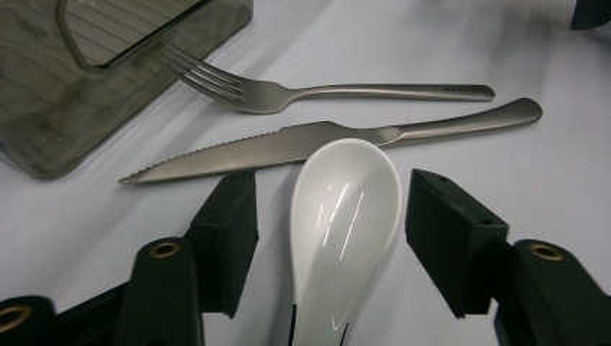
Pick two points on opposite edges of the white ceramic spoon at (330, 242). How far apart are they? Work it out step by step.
Actual span: about 3.8 cm
Edge pixels: (290, 242), (391, 242)
Span in the image = 391 - 290 = 101 px
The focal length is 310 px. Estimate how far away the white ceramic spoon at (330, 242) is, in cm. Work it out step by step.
Depth = focal length * actual span / span in the image = 310 * 3.8 / 101 = 11.7 cm
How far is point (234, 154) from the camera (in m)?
0.140
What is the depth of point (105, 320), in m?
0.061
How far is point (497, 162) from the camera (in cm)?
16.7
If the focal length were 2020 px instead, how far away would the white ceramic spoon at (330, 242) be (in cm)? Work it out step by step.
Depth = focal length * actual span / span in the image = 2020 * 3.8 / 101 = 76.0 cm
